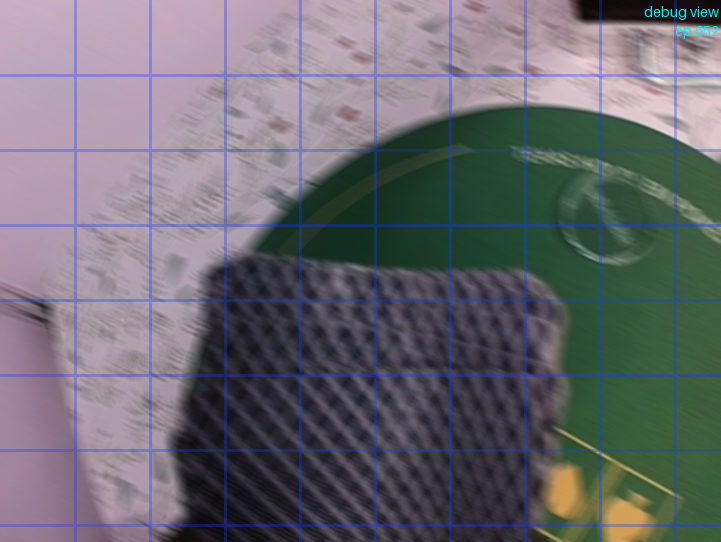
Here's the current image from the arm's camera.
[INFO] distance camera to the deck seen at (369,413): 5.7 cm.
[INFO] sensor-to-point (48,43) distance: 33.5 cm.
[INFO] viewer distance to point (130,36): 39.1 cm.
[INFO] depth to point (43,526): 30.7 cm.
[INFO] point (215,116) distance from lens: 45.6 cm.
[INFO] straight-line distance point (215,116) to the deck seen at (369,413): 47.6 cm.
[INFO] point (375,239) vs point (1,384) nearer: Point (375,239).
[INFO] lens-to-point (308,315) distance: 6.3 cm.
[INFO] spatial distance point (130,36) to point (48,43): 9.7 cm.
